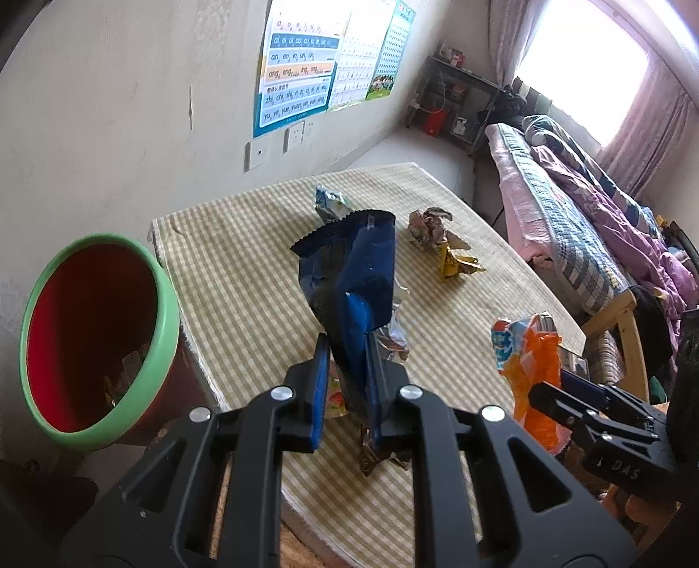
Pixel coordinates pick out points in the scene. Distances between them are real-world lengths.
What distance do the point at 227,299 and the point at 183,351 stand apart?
0.235 feet

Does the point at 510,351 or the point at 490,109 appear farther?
the point at 490,109

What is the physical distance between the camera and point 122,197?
332 millimetres

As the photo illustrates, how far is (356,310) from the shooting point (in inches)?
4.42

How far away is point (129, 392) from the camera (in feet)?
0.461

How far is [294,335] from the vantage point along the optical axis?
25.3 cm

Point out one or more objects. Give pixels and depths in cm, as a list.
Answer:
- checked table (244,271): 28.4 cm
- bed (568,209): 64.3 cm
- dark blue snack bag (354,271): 11.8 cm

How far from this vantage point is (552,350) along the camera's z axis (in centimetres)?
13.7

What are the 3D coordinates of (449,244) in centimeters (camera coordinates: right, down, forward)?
(15.0, -4.7, 37.5)

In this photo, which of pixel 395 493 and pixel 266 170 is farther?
pixel 266 170

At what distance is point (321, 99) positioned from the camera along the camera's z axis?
2.503 feet

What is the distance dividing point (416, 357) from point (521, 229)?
20.60 inches

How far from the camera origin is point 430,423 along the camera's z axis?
0.205 feet

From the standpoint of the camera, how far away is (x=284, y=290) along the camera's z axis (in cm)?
28.2

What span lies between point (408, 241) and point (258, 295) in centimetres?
22.4

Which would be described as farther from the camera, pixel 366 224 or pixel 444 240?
pixel 444 240

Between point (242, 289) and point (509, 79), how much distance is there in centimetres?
262.5

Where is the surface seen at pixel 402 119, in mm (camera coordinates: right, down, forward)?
(441, -1276, 1891)
